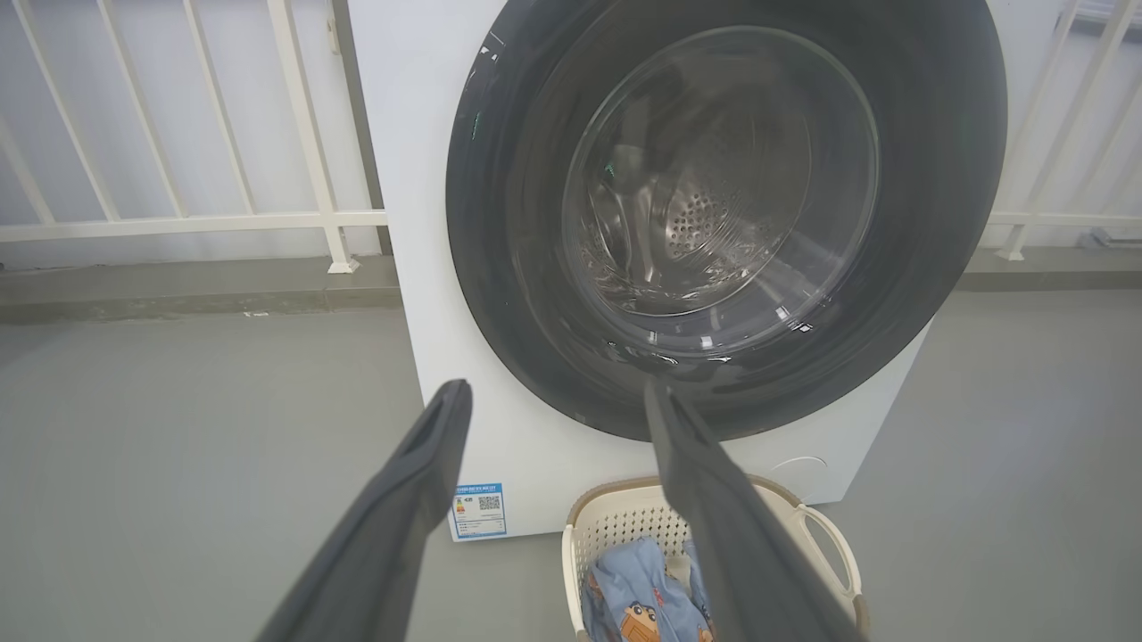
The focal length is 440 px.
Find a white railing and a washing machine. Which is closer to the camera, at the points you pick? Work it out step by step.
White railing: pixel (326, 219), depth ~ 107.7 cm
Washing machine: pixel (688, 172), depth ~ 42.5 cm
Compare the depths: 42.5 < 107.7
Answer: washing machine
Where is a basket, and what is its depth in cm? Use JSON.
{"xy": [624, 511], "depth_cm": 54.9}
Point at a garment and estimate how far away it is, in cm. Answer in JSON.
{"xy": [640, 609], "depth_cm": 46.0}
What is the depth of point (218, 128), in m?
0.973
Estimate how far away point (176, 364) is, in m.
0.959
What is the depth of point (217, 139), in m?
0.986
